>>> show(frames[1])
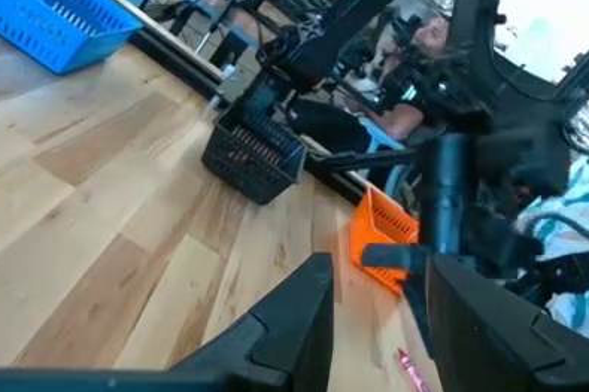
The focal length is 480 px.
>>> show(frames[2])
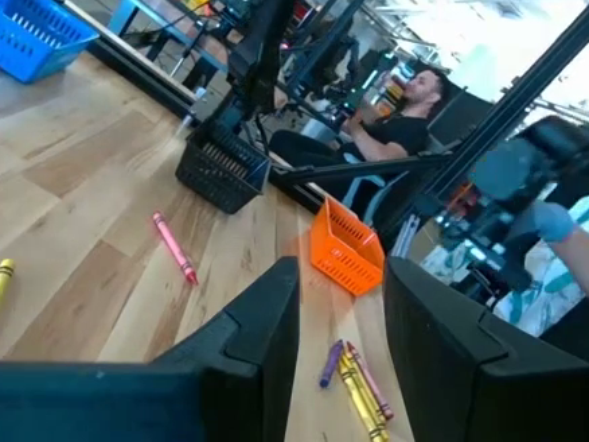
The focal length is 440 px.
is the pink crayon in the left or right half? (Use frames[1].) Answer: right
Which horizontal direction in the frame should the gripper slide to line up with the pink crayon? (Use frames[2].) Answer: left
